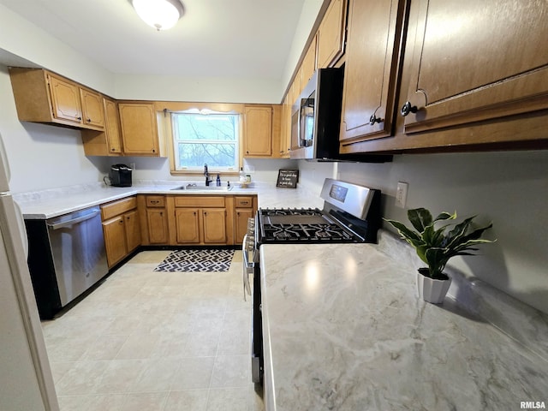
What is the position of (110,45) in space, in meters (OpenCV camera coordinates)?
(-1.76, -1.71, 2.35)

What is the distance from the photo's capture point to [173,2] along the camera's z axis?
1.62 meters

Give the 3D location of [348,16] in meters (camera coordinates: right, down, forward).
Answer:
(0.33, -0.82, 0.96)

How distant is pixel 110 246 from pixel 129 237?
40 centimetres

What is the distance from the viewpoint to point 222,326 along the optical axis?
5.69 feet

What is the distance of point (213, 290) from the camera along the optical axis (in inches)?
87.5

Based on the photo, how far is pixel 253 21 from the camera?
6.31 ft

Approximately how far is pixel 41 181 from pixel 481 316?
141 inches

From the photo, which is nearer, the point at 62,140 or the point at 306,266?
the point at 306,266

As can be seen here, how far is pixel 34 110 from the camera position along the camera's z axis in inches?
84.4

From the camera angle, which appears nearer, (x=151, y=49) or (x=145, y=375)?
(x=145, y=375)

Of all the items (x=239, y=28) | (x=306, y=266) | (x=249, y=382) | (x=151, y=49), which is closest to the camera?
(x=306, y=266)

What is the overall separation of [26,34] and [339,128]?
9.32 ft

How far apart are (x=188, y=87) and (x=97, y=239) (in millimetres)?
2350

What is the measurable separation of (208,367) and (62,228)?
5.45 ft

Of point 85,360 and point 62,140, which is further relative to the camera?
point 62,140

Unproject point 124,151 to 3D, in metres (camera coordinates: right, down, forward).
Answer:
(-2.19, -0.80, 3.22)

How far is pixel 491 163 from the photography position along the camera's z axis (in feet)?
2.06

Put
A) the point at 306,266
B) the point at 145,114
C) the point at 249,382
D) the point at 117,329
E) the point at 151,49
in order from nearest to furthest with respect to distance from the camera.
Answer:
the point at 306,266, the point at 249,382, the point at 117,329, the point at 151,49, the point at 145,114

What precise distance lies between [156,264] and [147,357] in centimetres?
150

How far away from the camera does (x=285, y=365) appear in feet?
1.48

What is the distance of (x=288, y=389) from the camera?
404 mm

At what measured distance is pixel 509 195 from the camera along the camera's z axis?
585 mm
